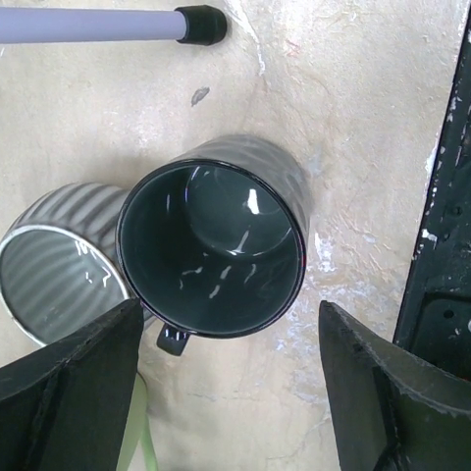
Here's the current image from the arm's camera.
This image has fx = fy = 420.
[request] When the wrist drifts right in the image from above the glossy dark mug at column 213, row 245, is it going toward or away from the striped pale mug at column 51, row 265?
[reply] away from
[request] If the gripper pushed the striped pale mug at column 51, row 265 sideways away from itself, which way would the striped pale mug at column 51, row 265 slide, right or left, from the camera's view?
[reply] left
